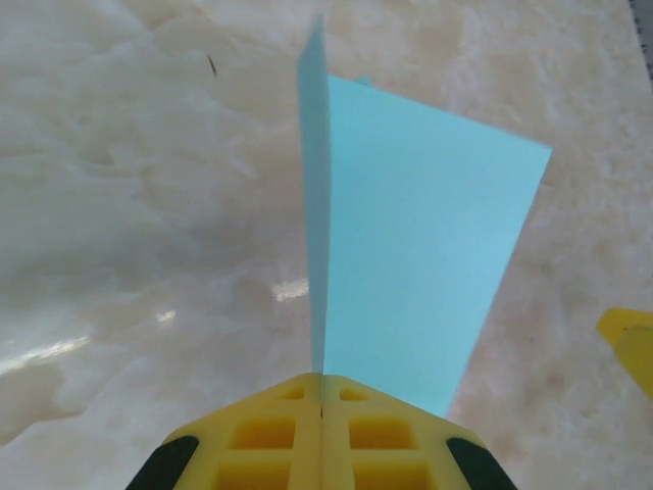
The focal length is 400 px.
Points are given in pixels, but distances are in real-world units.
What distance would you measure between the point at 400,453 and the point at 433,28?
310mm

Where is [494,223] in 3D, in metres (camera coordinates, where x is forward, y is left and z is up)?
(0.104, -0.045, 0.007)

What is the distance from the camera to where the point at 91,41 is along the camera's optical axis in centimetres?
18.9

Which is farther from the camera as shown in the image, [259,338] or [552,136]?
[552,136]

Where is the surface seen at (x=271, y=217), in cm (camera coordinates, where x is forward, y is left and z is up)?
(21.8, 2.6, 1.6)

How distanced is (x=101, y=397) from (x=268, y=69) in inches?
7.38

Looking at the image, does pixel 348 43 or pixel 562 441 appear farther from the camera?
pixel 562 441

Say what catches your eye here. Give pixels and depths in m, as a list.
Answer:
- paper plane (408, 255): 0.104 m

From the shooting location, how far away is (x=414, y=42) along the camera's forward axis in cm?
28.2

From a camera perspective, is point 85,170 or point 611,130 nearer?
point 85,170

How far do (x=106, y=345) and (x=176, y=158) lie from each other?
0.306 feet

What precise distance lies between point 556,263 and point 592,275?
4.6 centimetres

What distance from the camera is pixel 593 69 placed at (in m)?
0.380

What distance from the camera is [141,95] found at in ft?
0.643

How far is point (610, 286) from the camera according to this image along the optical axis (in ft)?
1.135

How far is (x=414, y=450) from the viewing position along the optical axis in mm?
61

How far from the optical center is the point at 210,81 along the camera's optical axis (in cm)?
21.2

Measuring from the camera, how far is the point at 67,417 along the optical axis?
166 mm
